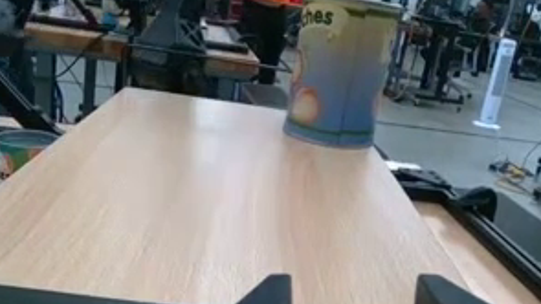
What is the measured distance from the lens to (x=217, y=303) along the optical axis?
0.189 m

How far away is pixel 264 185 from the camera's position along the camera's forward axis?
1.055ft

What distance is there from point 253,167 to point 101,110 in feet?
0.439

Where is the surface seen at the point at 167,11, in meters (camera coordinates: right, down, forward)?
(-0.120, -0.164, 0.729)

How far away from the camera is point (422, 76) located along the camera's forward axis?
15.031ft

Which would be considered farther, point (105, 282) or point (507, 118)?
point (507, 118)

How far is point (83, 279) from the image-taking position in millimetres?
189

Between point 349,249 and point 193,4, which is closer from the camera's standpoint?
point 349,249

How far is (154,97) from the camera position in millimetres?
490

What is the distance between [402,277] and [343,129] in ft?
0.641

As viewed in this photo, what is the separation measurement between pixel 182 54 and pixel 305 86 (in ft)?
1.066

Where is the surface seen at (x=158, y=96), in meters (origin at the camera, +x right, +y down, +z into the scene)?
(-0.089, -0.044, 0.491)

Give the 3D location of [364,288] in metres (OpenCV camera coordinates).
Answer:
(0.035, 0.051, 0.217)

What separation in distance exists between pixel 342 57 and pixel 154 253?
0.749 feet

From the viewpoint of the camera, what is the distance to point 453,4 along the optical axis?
4.511 metres

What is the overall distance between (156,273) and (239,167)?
147 mm

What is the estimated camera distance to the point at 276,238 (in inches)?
9.97

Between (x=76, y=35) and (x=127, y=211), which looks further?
(x=76, y=35)

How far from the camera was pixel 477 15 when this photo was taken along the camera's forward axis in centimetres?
448.9

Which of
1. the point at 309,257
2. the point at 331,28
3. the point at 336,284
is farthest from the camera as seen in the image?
the point at 331,28

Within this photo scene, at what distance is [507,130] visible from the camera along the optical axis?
13.410ft

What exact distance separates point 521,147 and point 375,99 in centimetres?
378.9

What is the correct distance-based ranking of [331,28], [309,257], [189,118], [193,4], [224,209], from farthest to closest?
[193,4] > [189,118] > [331,28] > [224,209] > [309,257]
